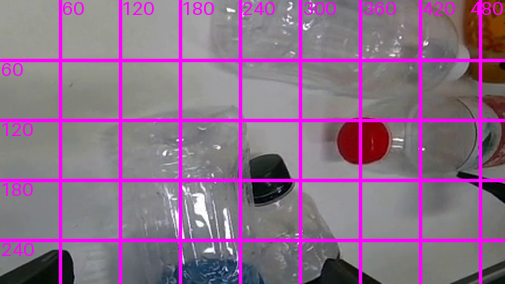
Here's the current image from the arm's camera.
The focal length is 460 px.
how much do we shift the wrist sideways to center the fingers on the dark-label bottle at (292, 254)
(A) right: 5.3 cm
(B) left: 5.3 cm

A

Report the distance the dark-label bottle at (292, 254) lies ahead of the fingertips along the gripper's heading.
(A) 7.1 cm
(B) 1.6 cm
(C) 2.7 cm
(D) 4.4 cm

A

